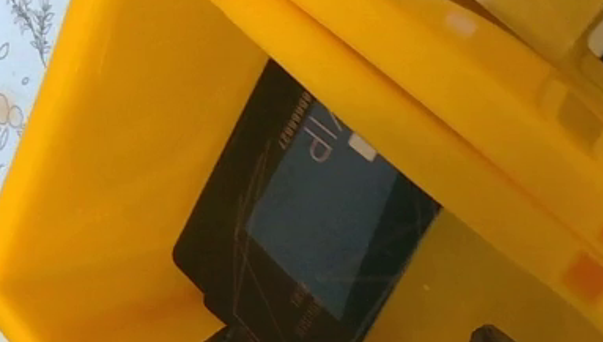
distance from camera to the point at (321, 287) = 7.9 in
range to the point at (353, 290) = 7.7 in
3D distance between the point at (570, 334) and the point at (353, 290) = 2.4 in
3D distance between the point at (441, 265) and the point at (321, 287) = 1.4 in
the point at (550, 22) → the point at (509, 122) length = 2.6 in
